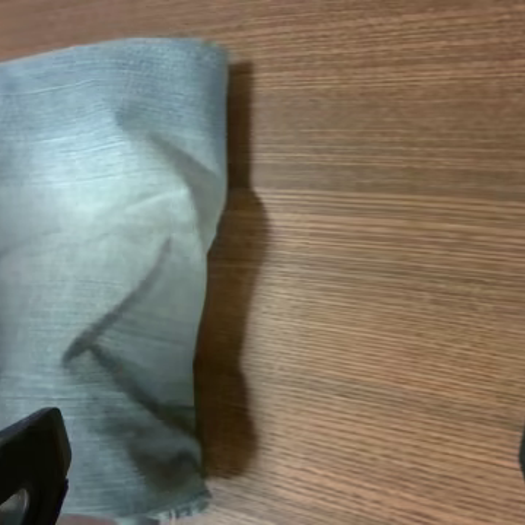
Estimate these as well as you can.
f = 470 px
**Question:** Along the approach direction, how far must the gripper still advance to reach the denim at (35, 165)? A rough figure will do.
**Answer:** Looks like 19 centimetres.

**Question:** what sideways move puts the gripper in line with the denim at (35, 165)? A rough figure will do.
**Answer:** Probably 15 centimetres to the left.

